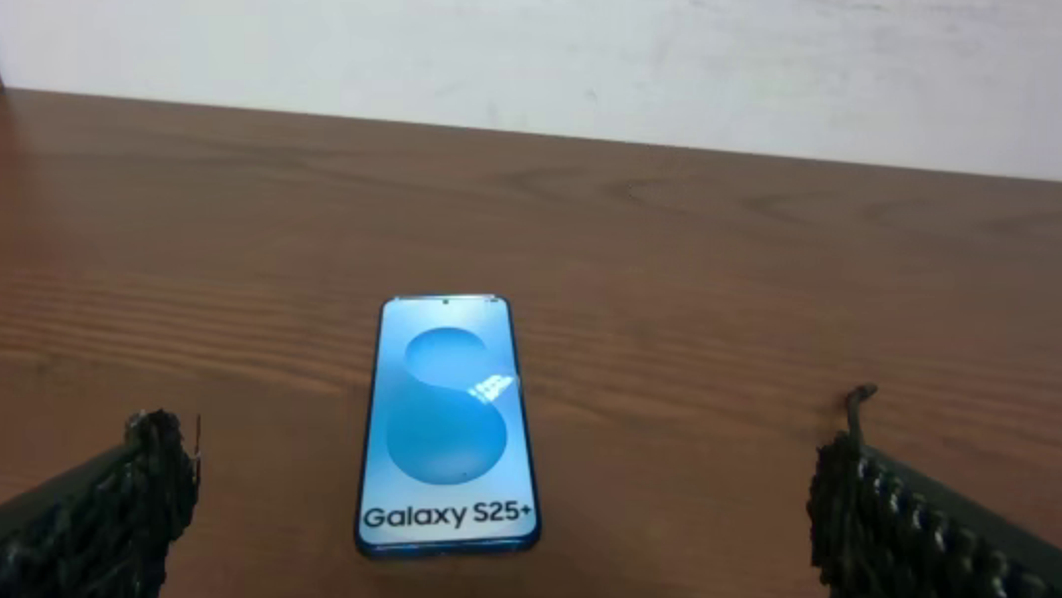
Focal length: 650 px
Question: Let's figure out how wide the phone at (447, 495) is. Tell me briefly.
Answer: Somewhere near 7.3 centimeters.

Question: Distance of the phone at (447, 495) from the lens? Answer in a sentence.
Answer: Its depth is about 27.1 centimeters.

